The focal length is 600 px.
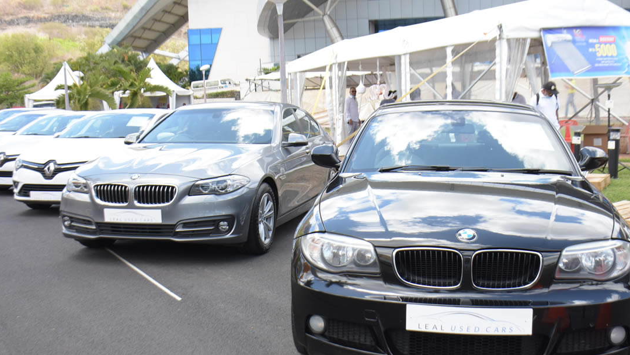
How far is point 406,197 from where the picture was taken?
308 cm

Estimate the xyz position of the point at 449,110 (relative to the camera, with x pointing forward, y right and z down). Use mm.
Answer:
(4266, 964, -482)

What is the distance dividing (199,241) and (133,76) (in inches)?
972

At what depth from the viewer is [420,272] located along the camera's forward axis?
104 inches

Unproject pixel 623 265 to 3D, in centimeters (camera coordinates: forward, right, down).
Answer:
(262, 138, 39)

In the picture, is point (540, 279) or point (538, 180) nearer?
point (540, 279)

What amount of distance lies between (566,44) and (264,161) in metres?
8.43

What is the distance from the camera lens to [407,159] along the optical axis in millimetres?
3849

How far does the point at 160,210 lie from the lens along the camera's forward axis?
17.0ft

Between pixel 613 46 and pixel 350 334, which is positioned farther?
pixel 613 46

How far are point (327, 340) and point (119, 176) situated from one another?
328cm

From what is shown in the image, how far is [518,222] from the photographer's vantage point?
273 centimetres

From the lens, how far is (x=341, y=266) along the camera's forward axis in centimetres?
272

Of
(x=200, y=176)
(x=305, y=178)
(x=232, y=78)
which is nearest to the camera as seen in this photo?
(x=200, y=176)

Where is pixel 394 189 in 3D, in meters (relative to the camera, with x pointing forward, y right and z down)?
(3.24, 0.44, 0.06)

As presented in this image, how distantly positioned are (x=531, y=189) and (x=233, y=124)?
412 cm

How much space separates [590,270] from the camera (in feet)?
8.44

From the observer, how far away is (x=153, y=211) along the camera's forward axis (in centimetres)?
518

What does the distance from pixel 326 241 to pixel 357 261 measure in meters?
0.19

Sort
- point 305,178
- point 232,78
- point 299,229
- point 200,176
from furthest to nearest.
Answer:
point 232,78
point 305,178
point 200,176
point 299,229

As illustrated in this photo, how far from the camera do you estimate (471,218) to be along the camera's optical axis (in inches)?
109

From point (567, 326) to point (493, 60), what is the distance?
35.7ft

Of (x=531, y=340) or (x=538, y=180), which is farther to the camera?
(x=538, y=180)
